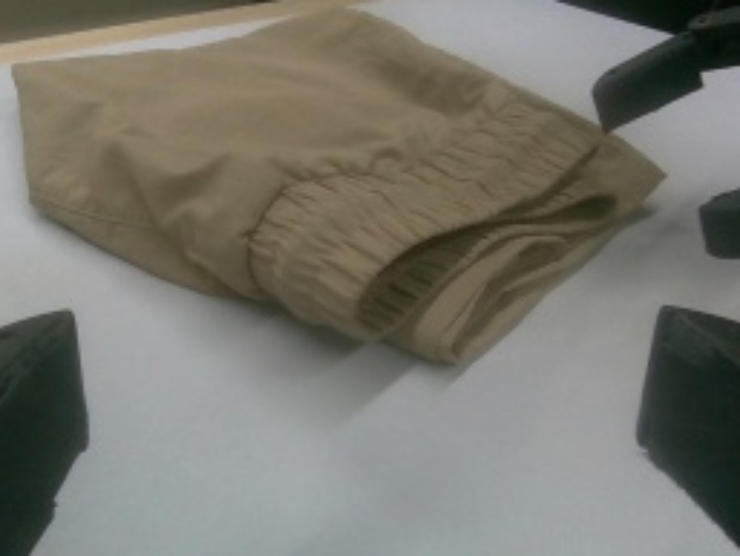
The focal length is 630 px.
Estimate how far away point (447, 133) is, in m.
0.288
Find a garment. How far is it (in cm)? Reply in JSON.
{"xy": [309, 168], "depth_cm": 22.2}
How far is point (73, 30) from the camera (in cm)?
150.8
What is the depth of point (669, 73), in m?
0.245
